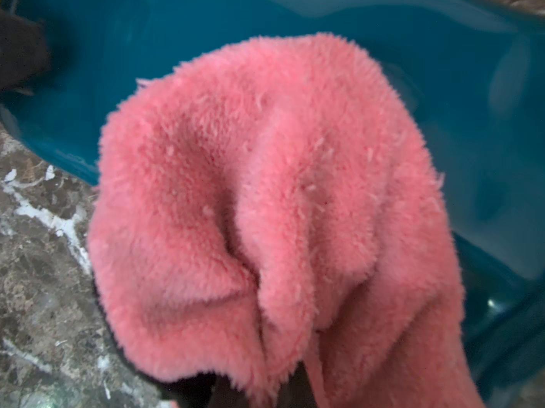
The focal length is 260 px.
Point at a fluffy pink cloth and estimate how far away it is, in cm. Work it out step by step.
Position in the image: (273, 252)
Opposite edges: (96, 284), (445, 214)
Size in the image = sqrt((445 - 96)^2 + (284 - 214)^2) = 356 px
Physical size ≈ 10.7 cm
Distance = focal length * physical size / size in the image = 260 * 10.7 / 356 = 7.8 cm
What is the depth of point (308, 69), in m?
0.076
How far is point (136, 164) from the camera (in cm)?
6.9
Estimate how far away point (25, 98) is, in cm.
12.0
